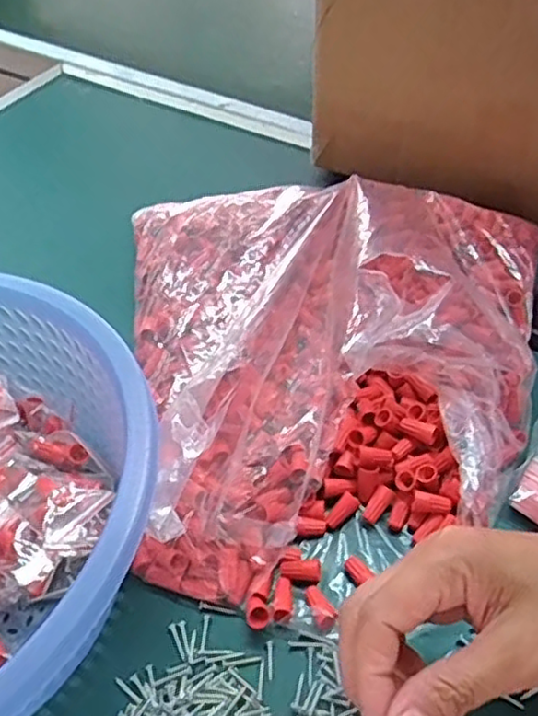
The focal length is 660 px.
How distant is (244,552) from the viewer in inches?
14.22

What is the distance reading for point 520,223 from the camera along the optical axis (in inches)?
19.71

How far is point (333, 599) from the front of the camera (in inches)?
14.05

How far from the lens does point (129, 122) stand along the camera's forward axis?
0.697 m

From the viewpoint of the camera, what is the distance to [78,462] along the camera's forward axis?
396 mm

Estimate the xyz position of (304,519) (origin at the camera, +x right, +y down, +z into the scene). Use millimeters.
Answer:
(21, 95, 381)

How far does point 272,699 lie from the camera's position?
321mm

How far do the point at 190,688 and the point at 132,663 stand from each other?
3.6cm

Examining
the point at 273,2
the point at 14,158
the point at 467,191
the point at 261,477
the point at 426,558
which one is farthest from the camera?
the point at 273,2

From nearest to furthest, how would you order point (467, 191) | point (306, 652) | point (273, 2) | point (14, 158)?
point (306, 652) → point (467, 191) → point (14, 158) → point (273, 2)

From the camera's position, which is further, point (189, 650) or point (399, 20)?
point (399, 20)

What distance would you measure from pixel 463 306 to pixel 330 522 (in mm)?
177

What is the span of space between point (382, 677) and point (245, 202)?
0.370 metres

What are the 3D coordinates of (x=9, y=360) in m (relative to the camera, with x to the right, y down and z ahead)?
(-0.155, 0.003, 0.417)

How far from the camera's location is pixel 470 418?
37.7 cm

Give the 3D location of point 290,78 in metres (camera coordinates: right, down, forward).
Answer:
(0.026, -0.294, 0.719)

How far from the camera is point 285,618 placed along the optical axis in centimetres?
34.4

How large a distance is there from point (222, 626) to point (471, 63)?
0.407 metres

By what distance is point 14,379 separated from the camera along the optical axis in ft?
1.386

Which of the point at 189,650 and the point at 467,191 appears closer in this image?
the point at 189,650

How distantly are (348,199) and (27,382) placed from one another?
10.69 inches

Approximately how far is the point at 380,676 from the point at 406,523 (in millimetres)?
147

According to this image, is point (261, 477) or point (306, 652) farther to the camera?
point (261, 477)
